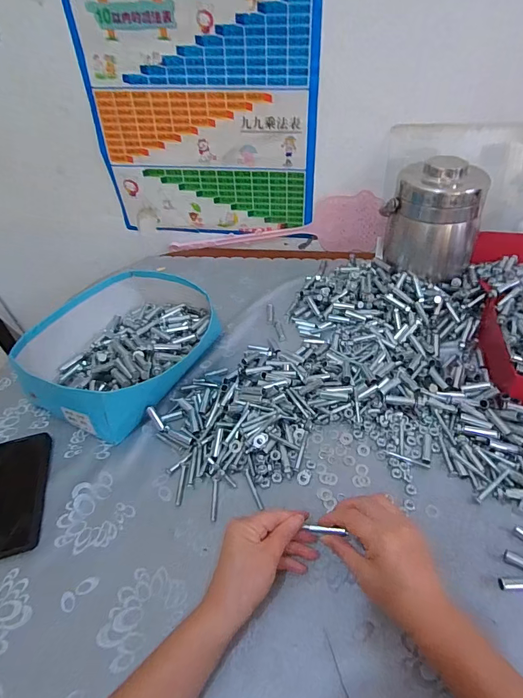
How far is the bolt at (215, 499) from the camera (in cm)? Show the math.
Edge pixels: (216, 477), (214, 521)
Actual size: about 5.5 cm
Size in pixels = sqrt((216 - 214)^2 + (521 - 477)^2) = 44 px
Focal length: about 390 px
Distance = focal length * actual size / size in pixels = 390 * 5.5 / 44 = 48.8 cm
